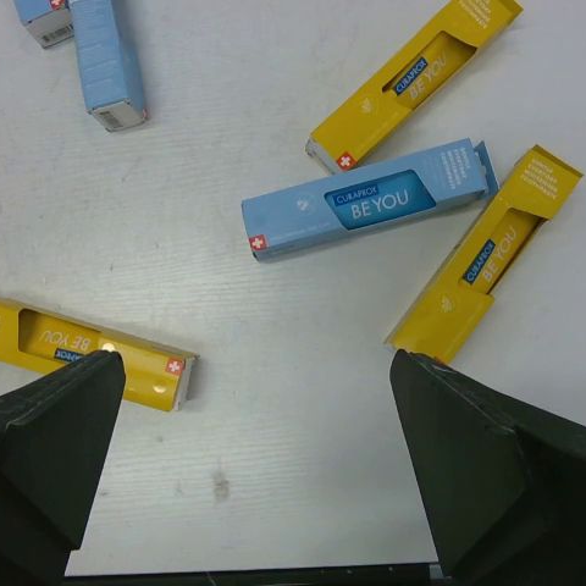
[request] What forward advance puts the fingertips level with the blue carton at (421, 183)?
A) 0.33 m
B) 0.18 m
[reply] B
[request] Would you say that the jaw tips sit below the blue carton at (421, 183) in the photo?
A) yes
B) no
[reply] A
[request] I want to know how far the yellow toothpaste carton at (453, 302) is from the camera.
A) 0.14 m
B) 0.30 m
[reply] B
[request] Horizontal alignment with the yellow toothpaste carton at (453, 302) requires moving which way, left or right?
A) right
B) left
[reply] A
